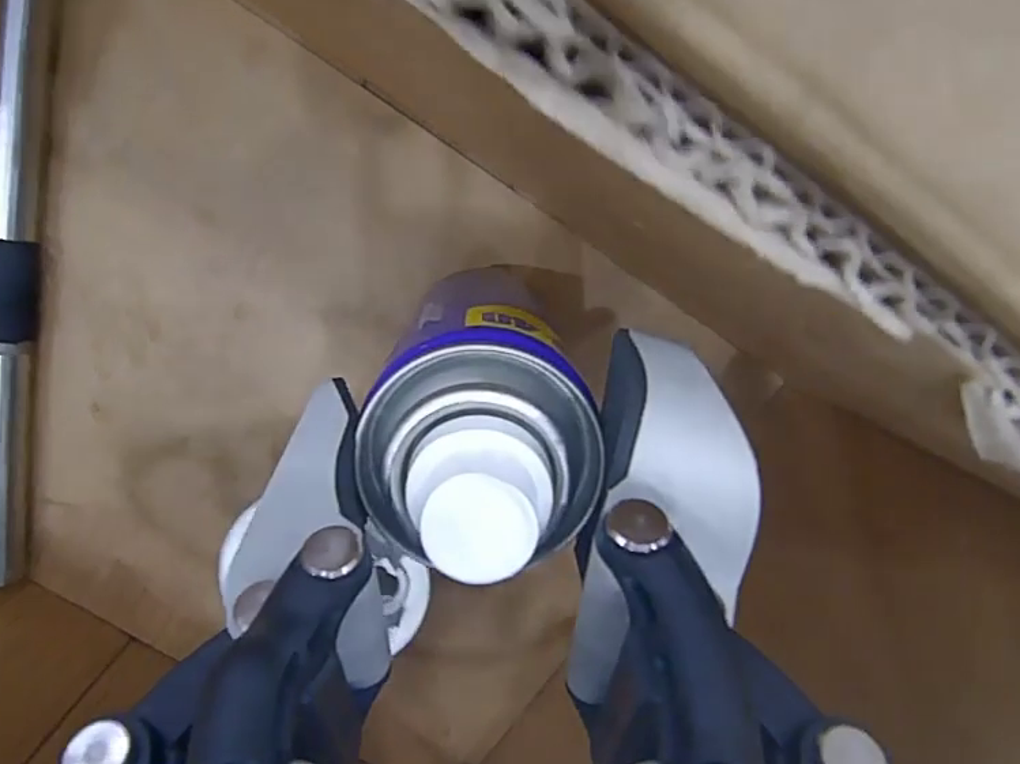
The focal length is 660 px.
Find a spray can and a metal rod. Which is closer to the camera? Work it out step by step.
Spray can: pixel (478, 437), depth ≈ 9.2 cm
Metal rod: pixel (25, 48), depth ≈ 19.4 cm
Depths: 9.2 < 19.4
Closer: spray can
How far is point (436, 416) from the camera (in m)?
0.099
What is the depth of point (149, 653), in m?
0.254
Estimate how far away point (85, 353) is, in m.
0.228
